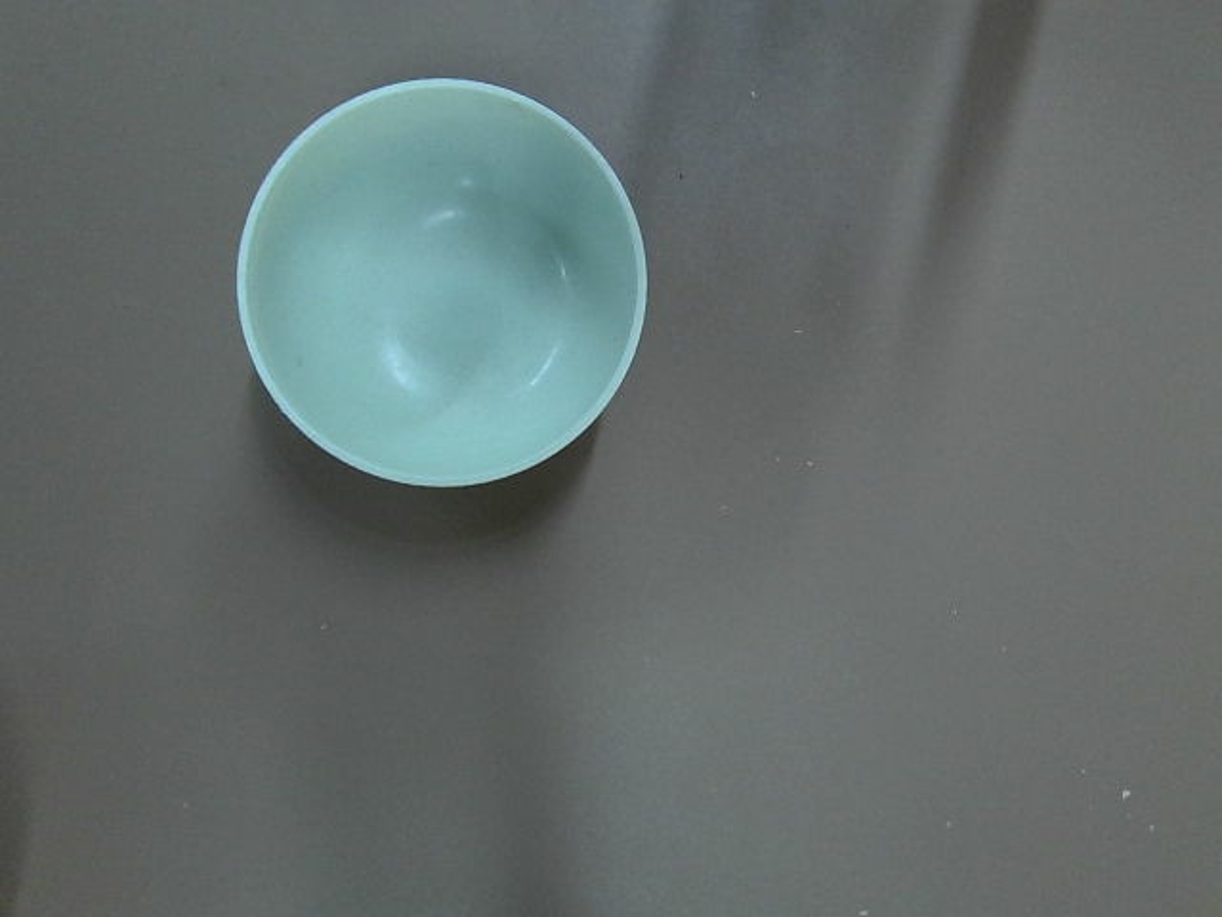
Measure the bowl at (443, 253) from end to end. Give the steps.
Physical span ≈ 13.4 cm
Edge pixels: (237, 281), (644, 281)
Apparent span = 644 - 237 = 407 px
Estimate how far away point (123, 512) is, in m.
0.34
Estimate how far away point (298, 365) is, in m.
0.31
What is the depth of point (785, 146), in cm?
35.3
